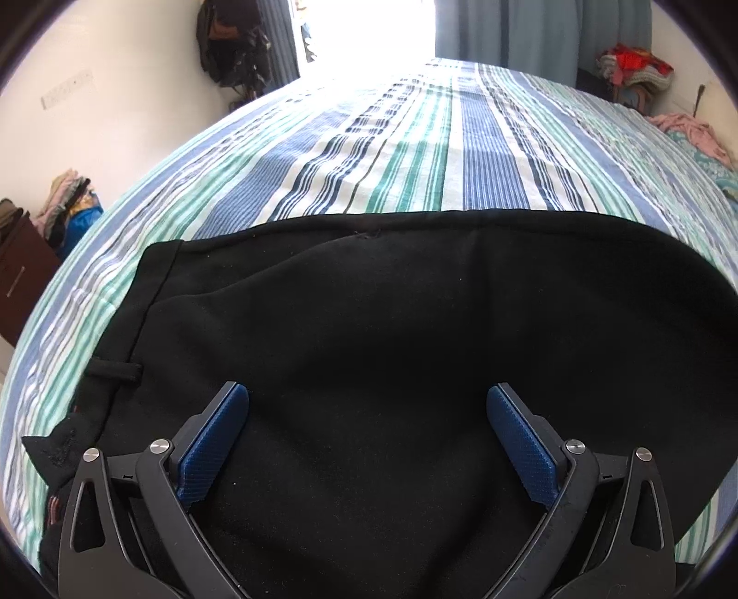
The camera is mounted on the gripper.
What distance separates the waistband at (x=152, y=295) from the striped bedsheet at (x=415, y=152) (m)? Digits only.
0.244
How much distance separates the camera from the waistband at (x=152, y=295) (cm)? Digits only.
14.0
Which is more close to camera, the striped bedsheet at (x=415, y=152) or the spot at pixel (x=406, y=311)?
spot at pixel (x=406, y=311)
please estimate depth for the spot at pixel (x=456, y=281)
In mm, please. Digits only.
125
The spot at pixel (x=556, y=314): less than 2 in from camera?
no
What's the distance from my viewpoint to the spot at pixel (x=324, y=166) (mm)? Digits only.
231
